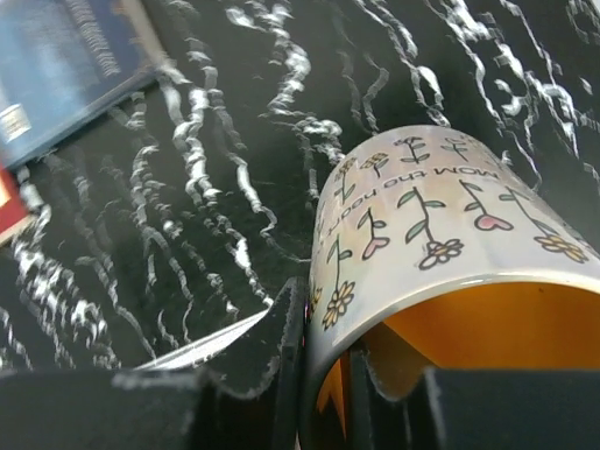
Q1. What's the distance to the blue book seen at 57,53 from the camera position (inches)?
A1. 19.0 inches

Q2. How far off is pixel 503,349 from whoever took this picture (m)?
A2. 0.140 metres

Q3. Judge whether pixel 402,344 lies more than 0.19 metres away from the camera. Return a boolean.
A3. False

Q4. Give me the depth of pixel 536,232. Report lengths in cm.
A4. 9.1 centimetres

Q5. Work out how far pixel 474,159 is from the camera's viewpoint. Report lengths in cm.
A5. 13.2 centimetres

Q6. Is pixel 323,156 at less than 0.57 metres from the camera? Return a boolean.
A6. True

